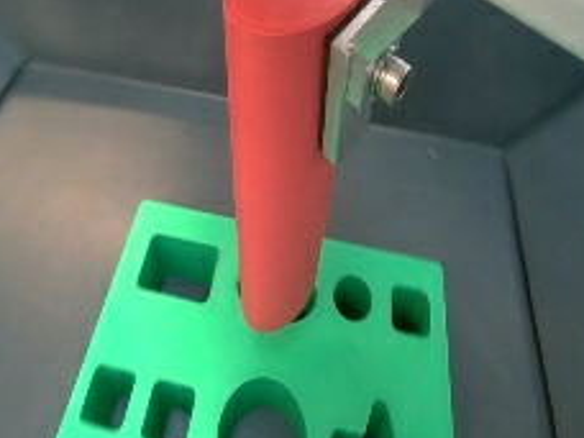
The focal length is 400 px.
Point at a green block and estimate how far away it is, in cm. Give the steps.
Pixel: (372, 347)
Edges: (88, 354), (446, 354)
Size in the image = 446 - 88 = 358 px
Actual size ≈ 23.2 cm
Depth = focal length × actual size / size in the image = 400 × 23.2 / 358 = 25.9 cm
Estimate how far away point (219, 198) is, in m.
0.376
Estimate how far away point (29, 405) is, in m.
0.285
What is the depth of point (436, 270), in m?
0.288
